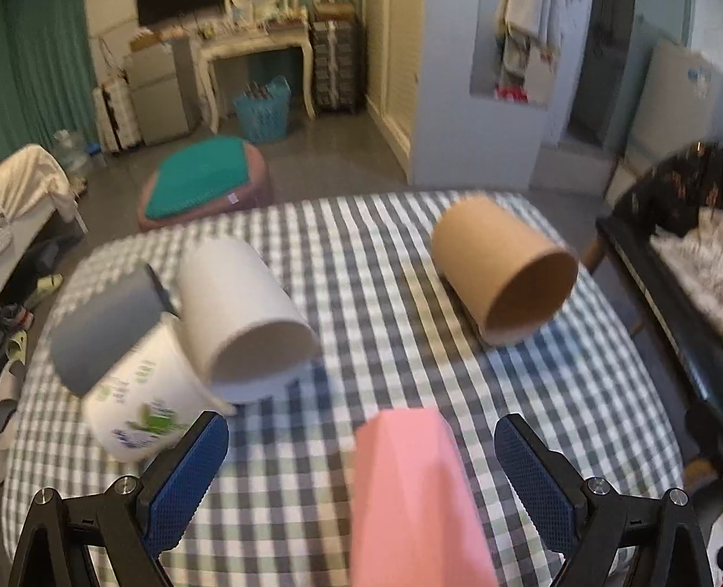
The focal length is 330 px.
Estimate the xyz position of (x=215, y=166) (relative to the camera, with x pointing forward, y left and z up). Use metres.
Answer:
(0.552, 0.272, 0.245)

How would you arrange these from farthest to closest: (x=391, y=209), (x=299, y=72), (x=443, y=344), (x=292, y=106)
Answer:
1. (x=292, y=106)
2. (x=299, y=72)
3. (x=391, y=209)
4. (x=443, y=344)

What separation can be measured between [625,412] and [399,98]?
1660mm

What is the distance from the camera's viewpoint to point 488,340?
21.9 centimetres

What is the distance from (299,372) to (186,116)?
2615mm

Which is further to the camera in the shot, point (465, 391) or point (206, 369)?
point (465, 391)

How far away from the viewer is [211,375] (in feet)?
0.534

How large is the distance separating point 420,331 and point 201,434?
181 millimetres

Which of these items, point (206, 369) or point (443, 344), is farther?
point (443, 344)

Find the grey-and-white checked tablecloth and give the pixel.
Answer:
(318,547)

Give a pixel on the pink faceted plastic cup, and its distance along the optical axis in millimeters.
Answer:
(416, 509), 112 millimeters

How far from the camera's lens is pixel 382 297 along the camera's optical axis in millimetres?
265

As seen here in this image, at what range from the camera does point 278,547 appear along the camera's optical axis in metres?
0.138

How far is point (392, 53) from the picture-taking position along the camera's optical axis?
1431mm

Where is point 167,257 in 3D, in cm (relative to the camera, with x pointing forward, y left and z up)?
(30.4, 20.2, 4.2)

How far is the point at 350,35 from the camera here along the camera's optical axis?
5.588ft

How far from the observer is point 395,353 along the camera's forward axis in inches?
9.02

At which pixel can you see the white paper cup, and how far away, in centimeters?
(248, 314), 16.6 centimeters

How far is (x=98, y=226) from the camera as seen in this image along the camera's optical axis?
1.311m

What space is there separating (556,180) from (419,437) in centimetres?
174.6
